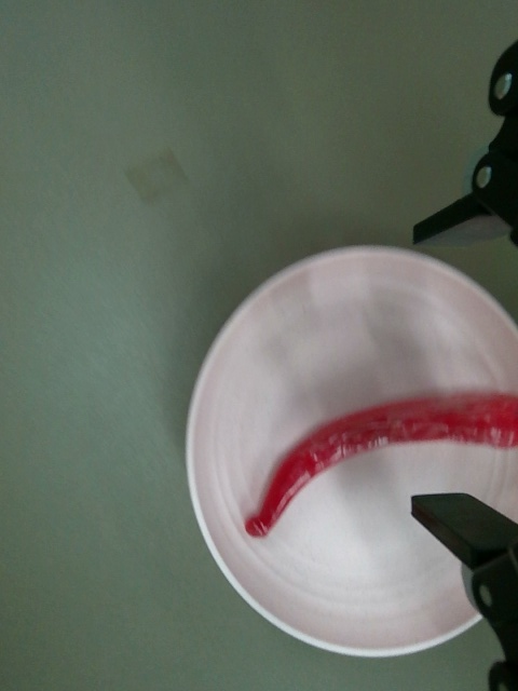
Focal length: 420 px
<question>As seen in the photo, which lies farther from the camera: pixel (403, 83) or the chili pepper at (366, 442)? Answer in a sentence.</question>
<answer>Pixel (403, 83) is farther.</answer>
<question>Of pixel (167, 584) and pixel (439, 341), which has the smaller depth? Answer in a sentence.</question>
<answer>It looks like pixel (167, 584) is nearer.</answer>
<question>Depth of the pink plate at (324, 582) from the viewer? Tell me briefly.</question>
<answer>21.3cm or so.</answer>
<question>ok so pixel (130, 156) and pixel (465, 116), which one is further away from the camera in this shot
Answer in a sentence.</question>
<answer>Pixel (465, 116) is farther.</answer>
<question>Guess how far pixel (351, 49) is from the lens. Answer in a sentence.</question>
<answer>The depth is 25.0cm.</answer>
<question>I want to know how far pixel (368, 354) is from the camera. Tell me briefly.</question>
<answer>Maybe 23.2cm.</answer>
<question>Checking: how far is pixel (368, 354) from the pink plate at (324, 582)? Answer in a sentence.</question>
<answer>They're about 12.1cm apart.</answer>
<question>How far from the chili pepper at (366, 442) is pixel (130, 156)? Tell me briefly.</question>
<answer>Looks like 19.6cm.</answer>
